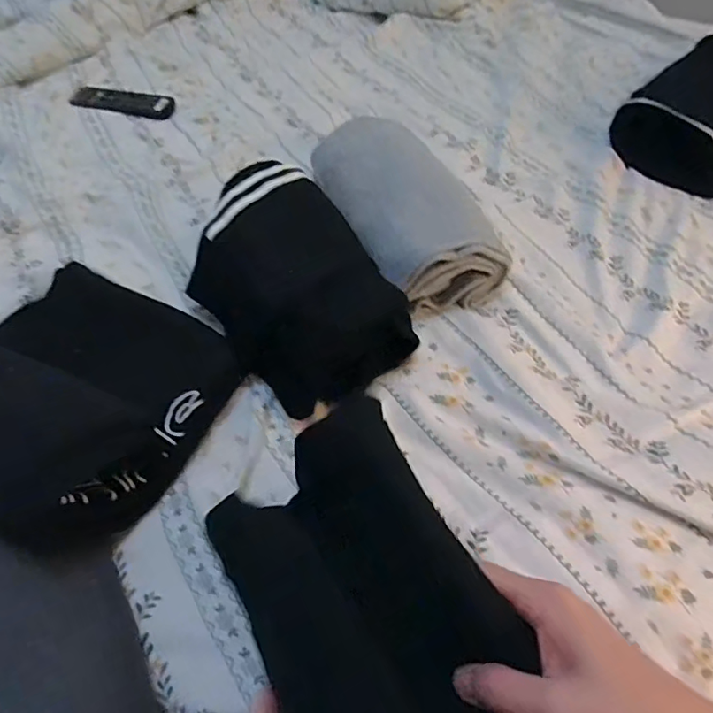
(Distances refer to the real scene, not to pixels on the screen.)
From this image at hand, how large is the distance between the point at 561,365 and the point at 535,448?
103mm

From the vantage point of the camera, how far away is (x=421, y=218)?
1.680ft

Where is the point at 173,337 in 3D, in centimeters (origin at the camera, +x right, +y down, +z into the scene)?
(-17.3, -1.8, 49.5)

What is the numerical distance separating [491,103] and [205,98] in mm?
431

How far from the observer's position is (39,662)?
0.320 metres

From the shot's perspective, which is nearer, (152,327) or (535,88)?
(152,327)

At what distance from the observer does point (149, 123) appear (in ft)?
2.531

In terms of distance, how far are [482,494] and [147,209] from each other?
50.2 centimetres

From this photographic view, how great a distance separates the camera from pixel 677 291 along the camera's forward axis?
538mm

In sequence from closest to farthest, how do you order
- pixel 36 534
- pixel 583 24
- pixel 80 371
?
pixel 36 534, pixel 80 371, pixel 583 24

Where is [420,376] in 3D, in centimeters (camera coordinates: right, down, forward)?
(6.0, 1.9, 49.2)

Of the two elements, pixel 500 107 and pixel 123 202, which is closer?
pixel 123 202

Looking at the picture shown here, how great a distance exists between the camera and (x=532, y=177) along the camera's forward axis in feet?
2.165

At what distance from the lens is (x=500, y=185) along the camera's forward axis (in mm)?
657

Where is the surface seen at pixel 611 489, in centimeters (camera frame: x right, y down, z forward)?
(19.8, 10.3, 40.6)

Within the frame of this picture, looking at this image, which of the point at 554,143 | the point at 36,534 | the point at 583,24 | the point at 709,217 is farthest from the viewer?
the point at 583,24

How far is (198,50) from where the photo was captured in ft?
2.960

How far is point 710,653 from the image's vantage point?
348mm

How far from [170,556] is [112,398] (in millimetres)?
141

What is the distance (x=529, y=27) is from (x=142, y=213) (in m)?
0.723

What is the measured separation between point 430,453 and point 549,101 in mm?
587

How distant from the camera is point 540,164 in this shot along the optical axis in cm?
67.2
